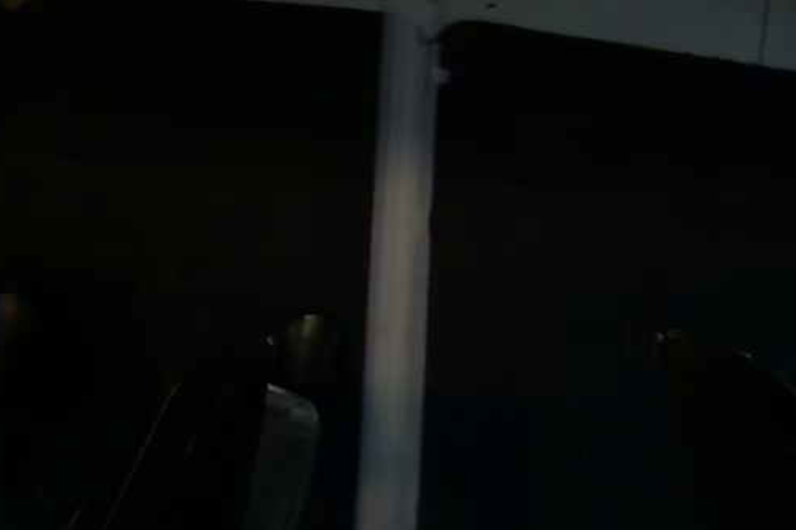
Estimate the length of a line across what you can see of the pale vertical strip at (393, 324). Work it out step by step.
True size ≈ 6.4 cm
Endpoints: (365, 323), (426, 327)
Size in pixels = √((426 − 365)² + (327 − 323)²) = 61 px
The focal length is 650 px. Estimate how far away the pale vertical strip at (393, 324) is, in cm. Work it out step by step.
Depth = focal length × true size / size in pixels = 650 × 6.4 / 61 = 68.2 cm
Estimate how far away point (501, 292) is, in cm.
68.9
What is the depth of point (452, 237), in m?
0.684
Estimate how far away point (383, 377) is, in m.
0.683
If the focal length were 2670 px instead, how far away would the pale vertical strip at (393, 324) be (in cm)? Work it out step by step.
Depth = focal length × true size / size in pixels = 2670 × 6.4 / 61 = 280.1 cm
